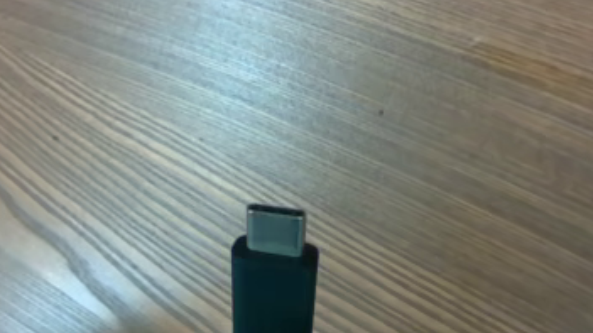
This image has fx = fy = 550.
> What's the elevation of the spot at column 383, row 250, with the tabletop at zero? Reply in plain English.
It's 0 mm up.
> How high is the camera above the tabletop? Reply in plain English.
It's 341 mm up.
